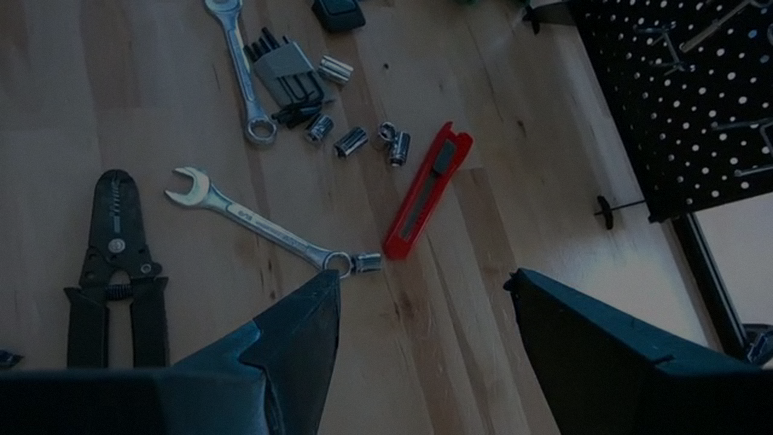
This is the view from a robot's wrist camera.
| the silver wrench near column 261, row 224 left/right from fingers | left by 11 cm |
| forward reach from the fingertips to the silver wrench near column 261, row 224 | 17 cm |
